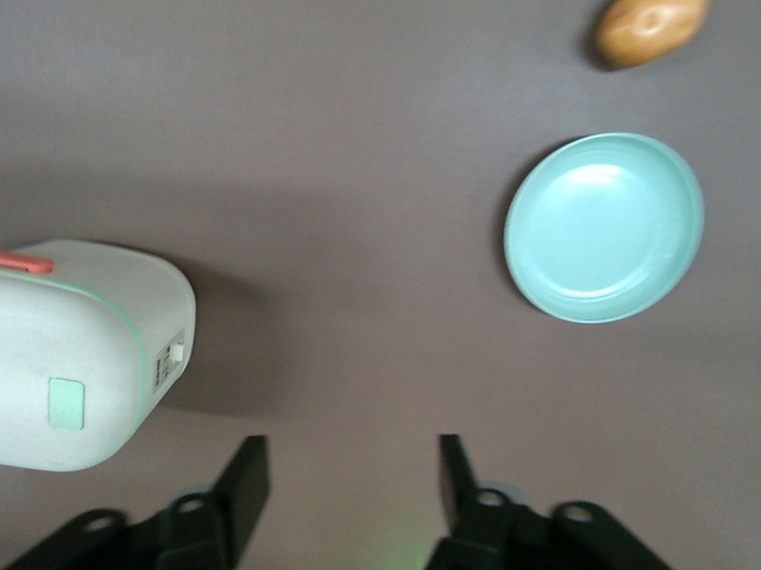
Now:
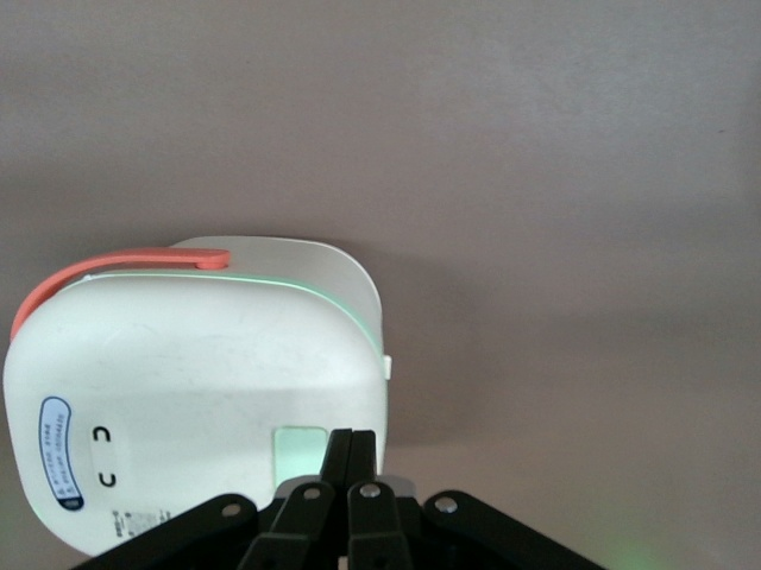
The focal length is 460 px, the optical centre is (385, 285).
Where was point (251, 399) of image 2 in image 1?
[36, 358]
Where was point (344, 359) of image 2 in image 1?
[100, 341]
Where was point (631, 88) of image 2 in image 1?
[389, 182]
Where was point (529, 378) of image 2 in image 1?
[311, 377]
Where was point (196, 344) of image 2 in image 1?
[3, 320]
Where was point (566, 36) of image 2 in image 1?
[344, 139]
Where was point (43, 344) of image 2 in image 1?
out of view
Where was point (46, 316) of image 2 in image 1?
out of view
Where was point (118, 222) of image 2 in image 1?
[11, 219]
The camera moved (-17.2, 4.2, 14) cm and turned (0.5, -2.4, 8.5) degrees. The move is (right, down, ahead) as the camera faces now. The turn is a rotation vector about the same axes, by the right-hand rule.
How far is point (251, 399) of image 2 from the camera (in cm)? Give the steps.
In image 1: (36, 358)
Lens distortion: small
Corrected for the turn = (36, 358) rotated by (-0.5, 2.4, -8.5) degrees = (79, 408)
Parallax in x = 79 - 251 = -172 px
Pixels from centre = 79 - 385 = -306 px
Depth = (focal length * move right - pixels from centre * move ahead) / parallax = (460 * (-17.2) - (-306) * 14) / (-172) = (-7912 - (-4284)) / (-172) = -3628 / (-172) = 21.1 cm
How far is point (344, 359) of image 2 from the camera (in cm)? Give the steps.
In image 1: (100, 341)
Lens distortion: small
Corrected for the turn = (100, 341) rotated by (-0.5, 2.4, -8.5) degrees = (137, 383)
Parallax in x = 137 - 344 = -207 px
Pixels from centre = 137 - 385 = -248 px
Depth = (focal length * move right - pixels from centre * move ahead) / parallax = (460 * (-17.2) - (-248) * 14) / (-207) = (-7912 - (-3472)) / (-207) = -4440 / (-207) = 21.4 cm
